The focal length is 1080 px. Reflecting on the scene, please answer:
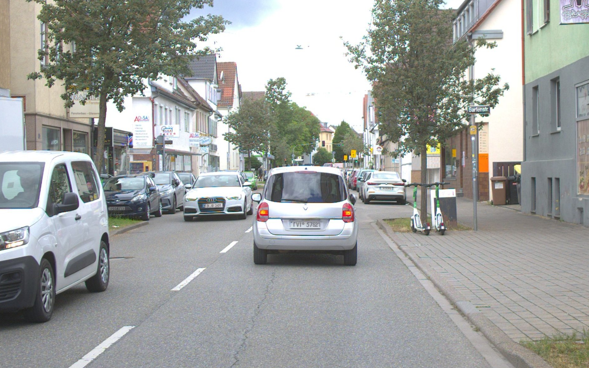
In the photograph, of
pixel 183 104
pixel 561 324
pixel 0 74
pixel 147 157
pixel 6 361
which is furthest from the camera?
pixel 183 104

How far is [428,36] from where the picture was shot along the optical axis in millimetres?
27663

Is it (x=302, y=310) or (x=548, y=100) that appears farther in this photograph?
(x=548, y=100)

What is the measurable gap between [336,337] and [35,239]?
332 cm

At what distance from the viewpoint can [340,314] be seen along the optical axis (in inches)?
455

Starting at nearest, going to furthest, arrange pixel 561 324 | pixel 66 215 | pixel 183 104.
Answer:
pixel 561 324, pixel 66 215, pixel 183 104

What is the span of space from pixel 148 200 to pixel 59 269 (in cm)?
2228

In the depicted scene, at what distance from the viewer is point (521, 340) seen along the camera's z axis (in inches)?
383

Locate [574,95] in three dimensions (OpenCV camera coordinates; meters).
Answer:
(7.21, -2.26, 27.87)

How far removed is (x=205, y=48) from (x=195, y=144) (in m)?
44.1

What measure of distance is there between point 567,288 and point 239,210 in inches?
762

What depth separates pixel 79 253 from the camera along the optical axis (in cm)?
1199

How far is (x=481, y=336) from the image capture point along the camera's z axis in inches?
404

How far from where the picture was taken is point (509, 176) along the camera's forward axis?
40738 mm

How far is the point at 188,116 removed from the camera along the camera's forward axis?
233 ft

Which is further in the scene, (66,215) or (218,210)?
(218,210)

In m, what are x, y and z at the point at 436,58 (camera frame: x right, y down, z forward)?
(3.62, -3.18, 27.49)

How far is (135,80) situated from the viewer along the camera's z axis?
94.2 feet

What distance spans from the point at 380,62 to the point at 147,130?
33.1 m

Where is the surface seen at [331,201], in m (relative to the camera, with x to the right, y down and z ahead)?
(0.56, 0.27, 16.27)

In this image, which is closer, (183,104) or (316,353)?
(316,353)

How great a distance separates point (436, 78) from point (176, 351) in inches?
753

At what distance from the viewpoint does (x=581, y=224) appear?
86.9ft
